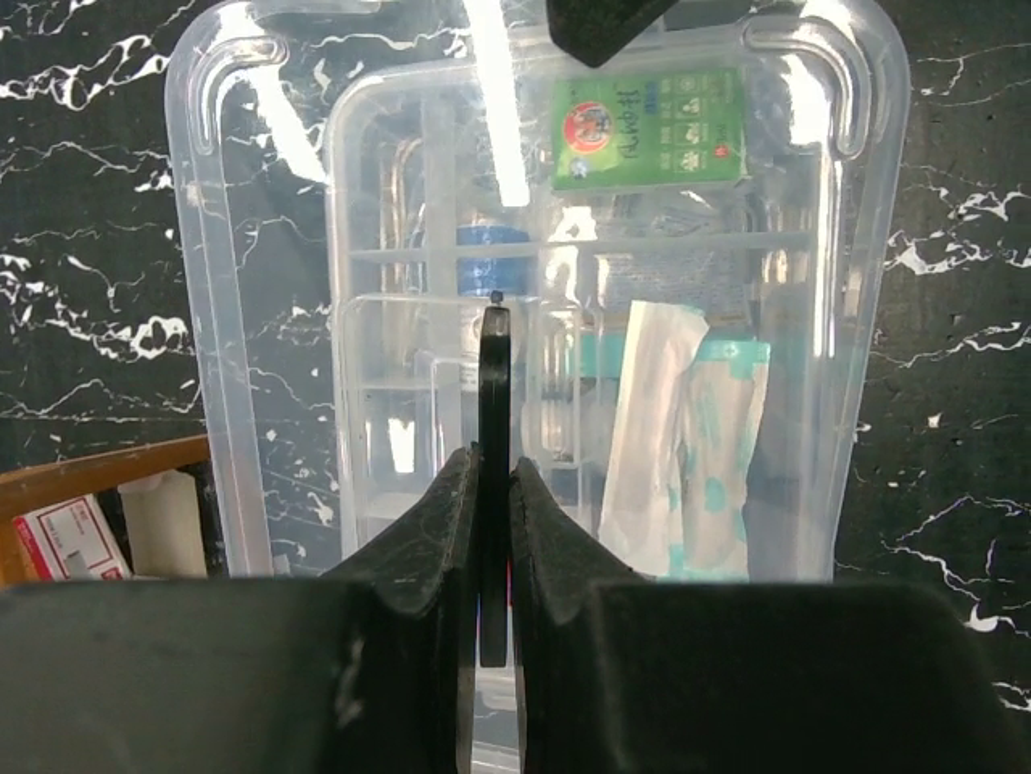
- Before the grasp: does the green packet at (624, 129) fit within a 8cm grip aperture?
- Yes.
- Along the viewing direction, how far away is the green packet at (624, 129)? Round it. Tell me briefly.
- 19cm or so.
